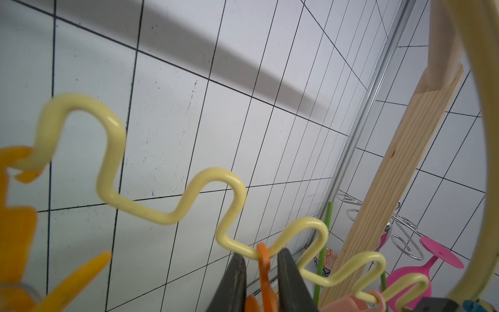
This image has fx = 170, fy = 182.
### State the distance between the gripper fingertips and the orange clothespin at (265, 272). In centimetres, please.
1.1 cm

